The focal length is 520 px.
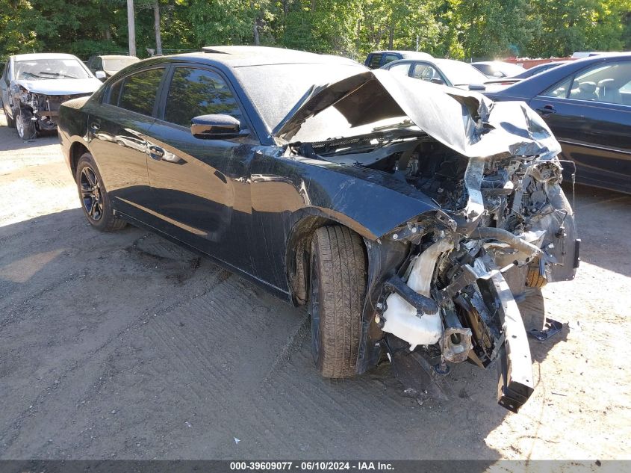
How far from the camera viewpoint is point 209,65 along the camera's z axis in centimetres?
383

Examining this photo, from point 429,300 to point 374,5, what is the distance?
2695cm

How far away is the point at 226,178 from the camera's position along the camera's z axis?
3.40 meters

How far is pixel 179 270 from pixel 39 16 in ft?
73.5

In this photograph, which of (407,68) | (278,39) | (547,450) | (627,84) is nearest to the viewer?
(547,450)

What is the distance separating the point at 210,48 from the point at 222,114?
1.35 metres

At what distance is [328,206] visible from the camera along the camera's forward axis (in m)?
2.69

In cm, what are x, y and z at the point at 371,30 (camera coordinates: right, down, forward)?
(295, -1087, 2753)

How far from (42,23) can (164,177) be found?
22.2 metres

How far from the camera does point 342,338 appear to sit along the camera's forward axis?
9.00 ft

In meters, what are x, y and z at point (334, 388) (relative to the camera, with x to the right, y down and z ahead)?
(0.11, 0.86, 2.94)

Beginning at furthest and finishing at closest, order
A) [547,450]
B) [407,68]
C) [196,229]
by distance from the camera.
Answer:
[407,68]
[196,229]
[547,450]

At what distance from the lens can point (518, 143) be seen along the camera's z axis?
2967 millimetres

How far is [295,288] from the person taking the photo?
125 inches

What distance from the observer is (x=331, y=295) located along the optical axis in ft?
8.93

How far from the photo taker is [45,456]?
98.2 inches

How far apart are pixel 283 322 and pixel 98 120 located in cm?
270

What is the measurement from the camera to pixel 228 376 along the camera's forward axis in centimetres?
305

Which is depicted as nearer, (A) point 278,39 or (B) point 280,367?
(B) point 280,367

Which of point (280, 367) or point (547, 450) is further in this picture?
point (280, 367)

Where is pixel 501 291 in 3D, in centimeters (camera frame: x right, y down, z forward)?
(89, 26, 250)

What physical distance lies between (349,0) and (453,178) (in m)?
24.3

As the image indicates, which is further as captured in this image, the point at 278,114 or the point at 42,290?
the point at 42,290
